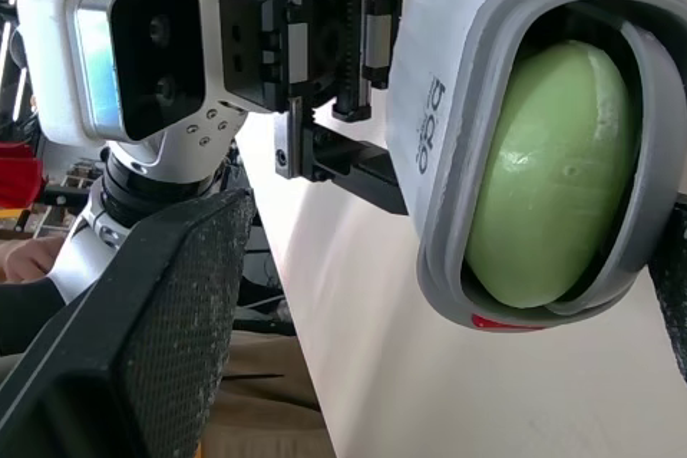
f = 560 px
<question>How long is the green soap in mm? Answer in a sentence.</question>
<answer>Judging from the image, the green soap is about 40 mm long.</answer>
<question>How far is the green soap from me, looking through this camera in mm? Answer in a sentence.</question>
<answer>The distance from the camera to the green soap comes out to 76 mm.</answer>
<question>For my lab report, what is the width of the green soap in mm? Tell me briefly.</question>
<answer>For the green soap, the width is 19 mm.</answer>
